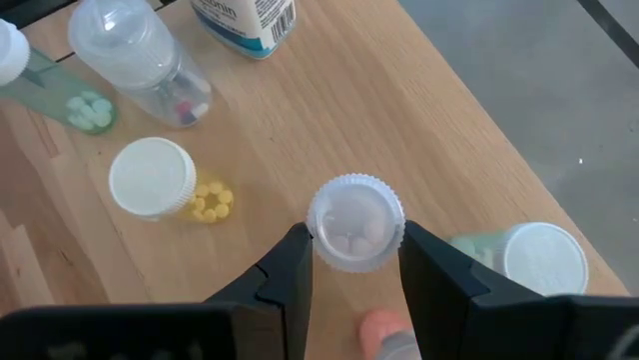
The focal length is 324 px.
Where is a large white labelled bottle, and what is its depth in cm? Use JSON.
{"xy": [246, 18], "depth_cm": 14.9}
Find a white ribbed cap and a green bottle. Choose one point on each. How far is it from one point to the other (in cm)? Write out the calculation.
White ribbed cap: pixel (355, 222), depth ≈ 9.9 cm
Green bottle: pixel (528, 257), depth ≈ 10.0 cm
Difference across the image ≈ 5.5 cm
Depth difference = 10.0 - 9.9 = 0.1 cm
Total distance = sqrt(difference across the image^2 + depth difference^2) = sqrt(5.5^2 + 0.1^2) = 5.5 cm
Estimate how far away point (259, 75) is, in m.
0.182
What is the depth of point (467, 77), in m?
1.268
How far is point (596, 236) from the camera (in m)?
1.152
